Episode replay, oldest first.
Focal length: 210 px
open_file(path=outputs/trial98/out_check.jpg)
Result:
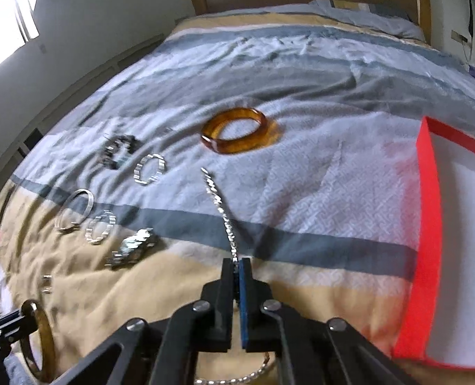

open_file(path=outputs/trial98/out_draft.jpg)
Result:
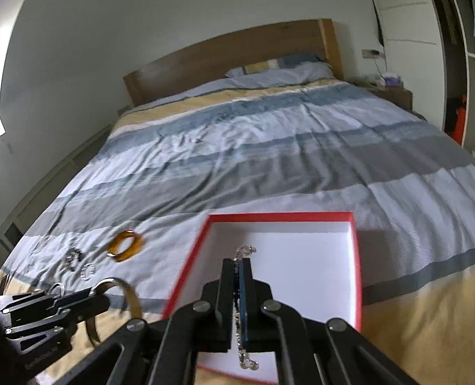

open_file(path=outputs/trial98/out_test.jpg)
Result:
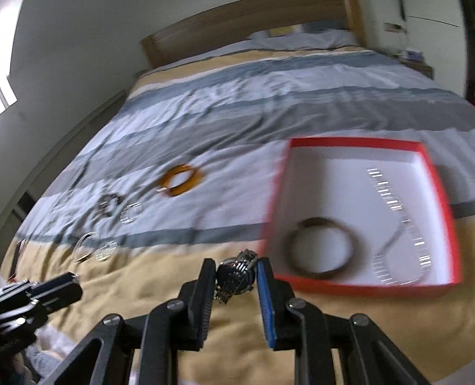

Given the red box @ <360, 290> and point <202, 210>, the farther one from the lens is point <202, 210>.
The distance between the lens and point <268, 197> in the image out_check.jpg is 0.16 meters.
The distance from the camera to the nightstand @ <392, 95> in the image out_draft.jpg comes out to 1.16 meters.
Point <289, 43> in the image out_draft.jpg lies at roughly 1.33 meters from the camera.
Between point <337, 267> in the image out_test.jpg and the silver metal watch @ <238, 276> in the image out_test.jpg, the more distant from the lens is point <337, 267> in the image out_test.jpg.
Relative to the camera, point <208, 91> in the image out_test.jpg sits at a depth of 0.78 meters.
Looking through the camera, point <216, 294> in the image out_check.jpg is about 0.09 meters away.
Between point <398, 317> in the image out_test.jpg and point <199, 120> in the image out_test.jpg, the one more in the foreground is point <398, 317> in the image out_test.jpg.
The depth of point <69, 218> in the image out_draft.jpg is 0.56 meters.
